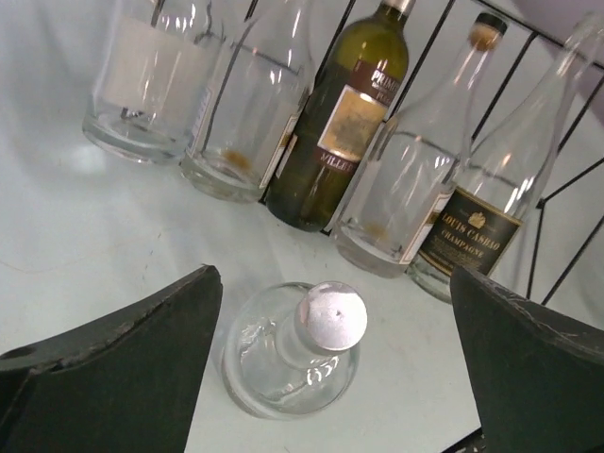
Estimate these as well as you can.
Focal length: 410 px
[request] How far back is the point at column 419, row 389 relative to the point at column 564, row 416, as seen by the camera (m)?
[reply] 0.342 m
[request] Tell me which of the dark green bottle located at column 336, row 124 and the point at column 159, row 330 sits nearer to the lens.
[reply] the point at column 159, row 330
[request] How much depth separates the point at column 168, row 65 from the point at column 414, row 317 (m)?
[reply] 0.061 m
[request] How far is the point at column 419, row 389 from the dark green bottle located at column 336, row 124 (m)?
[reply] 0.282 m
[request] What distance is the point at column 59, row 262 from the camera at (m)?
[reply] 0.395 m
